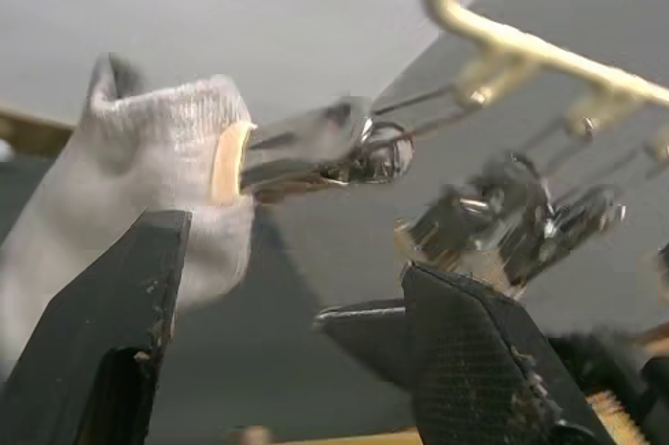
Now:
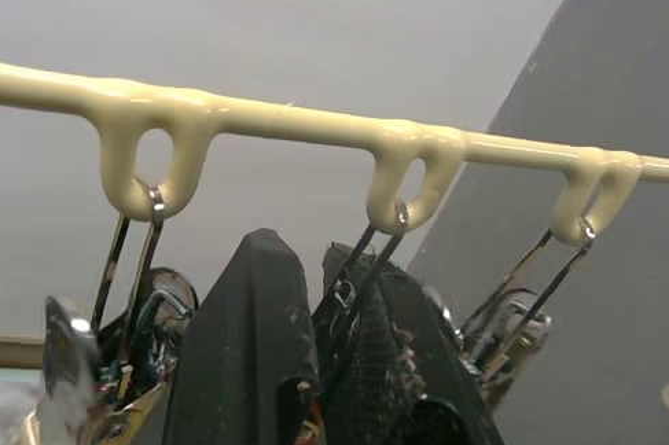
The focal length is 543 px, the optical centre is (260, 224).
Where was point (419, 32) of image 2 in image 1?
out of view
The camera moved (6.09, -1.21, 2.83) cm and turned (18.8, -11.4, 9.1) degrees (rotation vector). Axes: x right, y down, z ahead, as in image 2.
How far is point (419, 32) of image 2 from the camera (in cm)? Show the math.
Match in image 1: out of view, so can't triangulate
Depth by eye ≈ 67.6 cm
